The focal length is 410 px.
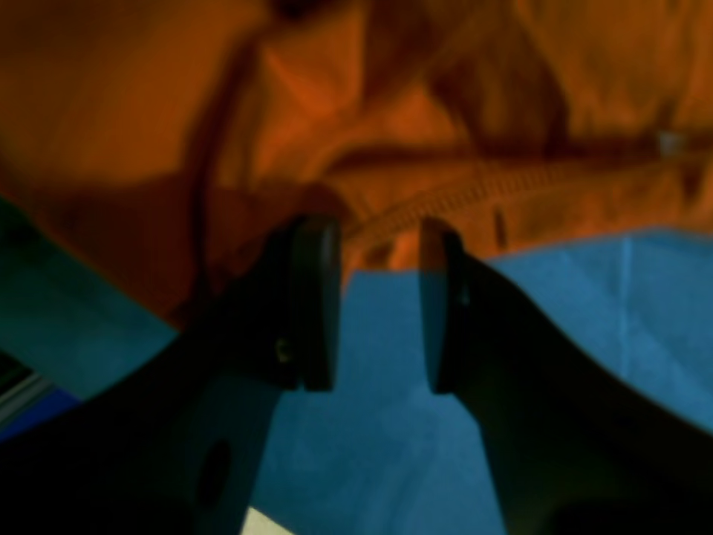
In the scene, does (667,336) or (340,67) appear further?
(667,336)

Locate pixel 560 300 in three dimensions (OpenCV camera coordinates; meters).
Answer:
(0.083, 0.013, 0.161)

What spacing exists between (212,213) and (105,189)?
0.029 metres

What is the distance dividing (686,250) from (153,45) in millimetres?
203

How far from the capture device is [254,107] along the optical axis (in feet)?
0.374

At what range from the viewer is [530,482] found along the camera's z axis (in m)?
0.067

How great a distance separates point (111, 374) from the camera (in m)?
0.161

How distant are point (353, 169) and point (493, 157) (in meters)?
0.046

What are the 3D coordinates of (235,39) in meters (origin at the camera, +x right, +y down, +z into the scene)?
(-0.034, -0.064, 0.116)

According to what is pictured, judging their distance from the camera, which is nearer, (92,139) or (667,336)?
(92,139)

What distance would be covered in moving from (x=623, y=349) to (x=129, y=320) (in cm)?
19.9

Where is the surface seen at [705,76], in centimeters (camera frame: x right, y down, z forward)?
(11.5, -6.3, 12.7)

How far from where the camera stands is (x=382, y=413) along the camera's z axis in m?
0.168

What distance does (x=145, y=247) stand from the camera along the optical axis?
120mm

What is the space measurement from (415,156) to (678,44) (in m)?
0.092

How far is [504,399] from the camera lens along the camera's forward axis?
72mm

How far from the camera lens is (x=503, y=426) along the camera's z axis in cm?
7.4

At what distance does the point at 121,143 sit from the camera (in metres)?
0.117

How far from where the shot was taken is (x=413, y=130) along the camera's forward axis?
0.125 m

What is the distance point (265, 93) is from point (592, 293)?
0.142 metres
